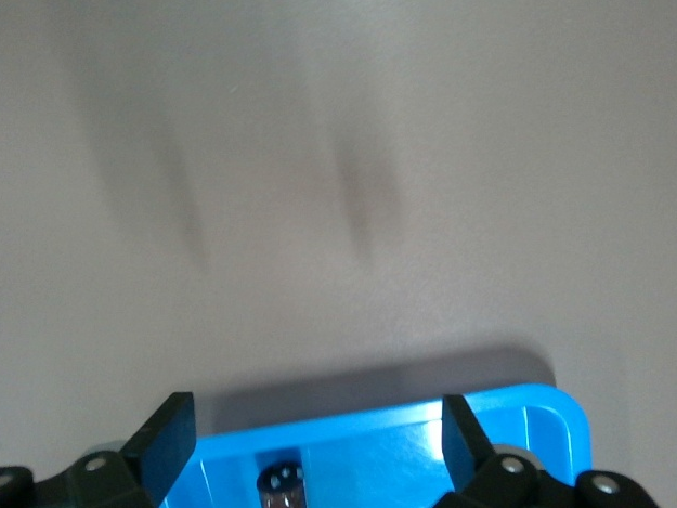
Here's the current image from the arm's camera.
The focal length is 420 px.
> Distance between the capacitor at [283, 486] and the tray at [515, 428] please
[inches] Roughly is fine.
6 inches.
> How far away does pixel [357, 260] sit from the point where this was shot (inches)? Roughly is fine.
10 inches.
> What's the range from the camera to the tray at [515, 428] (inches)? Roughly is fine.
11 inches.
> How far apart, point to point, are pixel [357, 260] and pixel [437, 474] (inches)? Roughly is fine.
6 inches.
> How much distance separates the camera from the capacitor at [283, 486] (inches)? Roughly is fine.
10 inches.
> I want to know how far pixel [197, 224] is from the camera. [inches] Roughly is fine.
10 inches.
> In terms of distance from the camera, does pixel [437, 474] exceed pixel [469, 464]? (yes/no)
Yes.
> Which of pixel [494, 497] and pixel [34, 275] is the camera farther from?
Pixel [34, 275].
